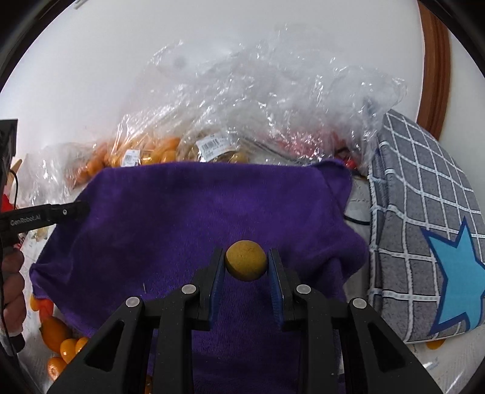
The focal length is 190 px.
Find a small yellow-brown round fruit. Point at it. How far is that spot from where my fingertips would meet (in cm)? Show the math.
Where the fingertips would meet: pixel (247, 257), depth ≈ 12.9 cm
Small yellow-brown round fruit: pixel (246, 263), depth ≈ 10.2 cm
Forward = object depth − fingertip depth = 10.2 − 12.9 = -2.7 cm
Right of the fingertips ≈ -0.1 cm
Down from the fingertips ≈ -0.4 cm
Distance = √(forward² + right² + down²) = √((-2.7)² + (-0.1)² + (-0.4)²) = 2.7 cm
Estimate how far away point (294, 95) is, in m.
0.202
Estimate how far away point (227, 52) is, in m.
0.248
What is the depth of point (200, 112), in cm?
26.9
